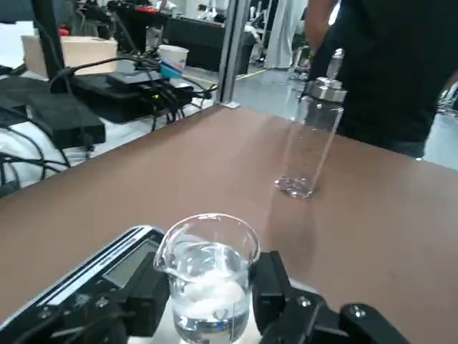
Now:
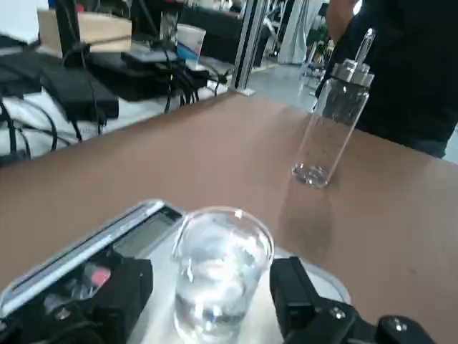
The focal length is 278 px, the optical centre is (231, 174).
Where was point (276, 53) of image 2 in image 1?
[262, 59]
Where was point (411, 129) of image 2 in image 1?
[392, 132]
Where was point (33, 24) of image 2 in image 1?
[18, 49]
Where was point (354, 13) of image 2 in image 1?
[330, 25]
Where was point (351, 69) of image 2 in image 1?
[324, 87]
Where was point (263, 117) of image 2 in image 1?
[248, 130]
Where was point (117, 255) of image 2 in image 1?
[108, 282]
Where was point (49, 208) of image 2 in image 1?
[41, 239]
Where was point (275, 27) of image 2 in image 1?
[260, 34]
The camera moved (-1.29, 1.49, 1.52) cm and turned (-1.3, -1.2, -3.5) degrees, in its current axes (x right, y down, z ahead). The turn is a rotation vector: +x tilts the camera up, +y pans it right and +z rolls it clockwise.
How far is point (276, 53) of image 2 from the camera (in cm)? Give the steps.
Match in image 1: (262, 59)
Lens distortion: small
Corrected for the turn = (262, 59) rotated by (1.3, 1.2, 3.5) degrees = (275, 54)
Shift in x = 275 − 276 = -1 px, too small to triangulate
Depth ≈ 596.3 cm
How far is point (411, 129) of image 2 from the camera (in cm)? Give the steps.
Match in image 1: (392, 132)
Lens distortion: small
Corrected for the turn = (392, 132) rotated by (1.3, 1.2, 3.5) degrees = (403, 135)
Shift in x = 403 − 411 = -8 px, too small to triangulate
Depth ≈ 70.1 cm
